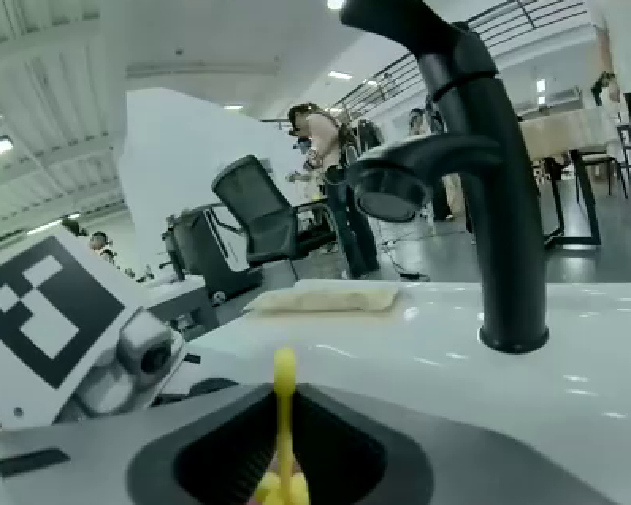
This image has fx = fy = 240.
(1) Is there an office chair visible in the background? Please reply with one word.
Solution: Yes
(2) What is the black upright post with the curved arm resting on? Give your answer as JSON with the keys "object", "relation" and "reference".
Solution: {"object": "black upright post", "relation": "on", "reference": "shiny white surface"}
(3) Compare the depth of point (392, 307) and point (390, 382). Which is farther? Tell me briefly.
Solution: Point (392, 307) is further away.
(4) point (198, 279) vs point (172, 227), which is further away
Tell me briefly.
Solution: Point (172, 227).
(5) Are the camera and point (439, 159) more than 2 inches apart? Return a boolean.
Solution: true
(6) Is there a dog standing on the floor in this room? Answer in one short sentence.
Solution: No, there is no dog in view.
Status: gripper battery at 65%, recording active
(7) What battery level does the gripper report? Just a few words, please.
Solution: 65% battery
(8) Tell me if the spot at (284, 415) is nearer to the camera than 1.7 inches. Return a boolean.
Solution: false
